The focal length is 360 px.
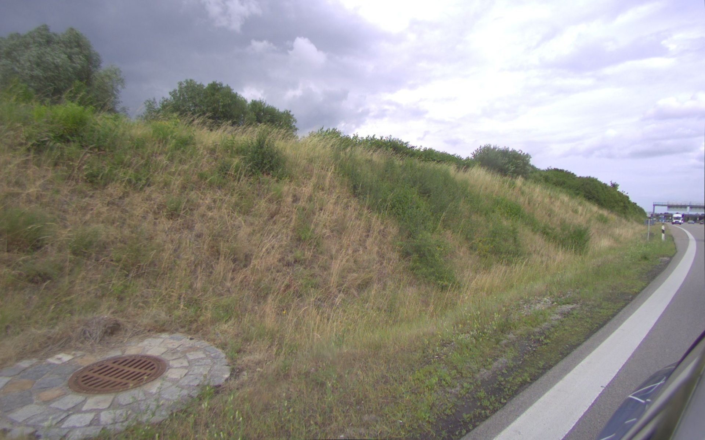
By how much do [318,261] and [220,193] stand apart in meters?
2.64

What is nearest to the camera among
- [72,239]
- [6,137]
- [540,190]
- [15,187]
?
[72,239]

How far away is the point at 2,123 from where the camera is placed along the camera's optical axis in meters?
7.07

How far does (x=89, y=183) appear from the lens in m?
6.65

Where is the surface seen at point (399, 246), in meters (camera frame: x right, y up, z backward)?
(1.33, -0.76, -9.39)

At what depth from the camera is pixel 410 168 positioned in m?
14.1

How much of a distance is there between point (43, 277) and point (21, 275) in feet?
0.81

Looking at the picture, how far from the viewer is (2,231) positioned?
5.09 m

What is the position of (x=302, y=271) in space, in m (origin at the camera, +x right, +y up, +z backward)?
(-0.89, -1.05, -7.07)

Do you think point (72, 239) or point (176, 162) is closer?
point (72, 239)

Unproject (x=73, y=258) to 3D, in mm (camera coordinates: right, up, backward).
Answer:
(-3840, -578, -5110)

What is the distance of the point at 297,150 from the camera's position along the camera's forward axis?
12026mm

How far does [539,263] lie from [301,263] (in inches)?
365

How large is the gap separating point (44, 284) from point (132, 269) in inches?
39.2

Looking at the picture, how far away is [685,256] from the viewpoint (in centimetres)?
1369

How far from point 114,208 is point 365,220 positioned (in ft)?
19.2

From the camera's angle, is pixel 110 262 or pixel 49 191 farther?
pixel 49 191

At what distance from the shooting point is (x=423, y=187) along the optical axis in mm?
14019

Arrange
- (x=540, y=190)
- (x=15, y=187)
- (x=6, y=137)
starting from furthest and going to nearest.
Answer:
(x=540, y=190)
(x=6, y=137)
(x=15, y=187)

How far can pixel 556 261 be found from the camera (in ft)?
42.7

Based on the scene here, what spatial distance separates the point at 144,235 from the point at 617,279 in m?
10.1

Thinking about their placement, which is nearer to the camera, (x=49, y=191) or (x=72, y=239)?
(x=72, y=239)

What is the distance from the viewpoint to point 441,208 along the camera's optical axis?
1250cm
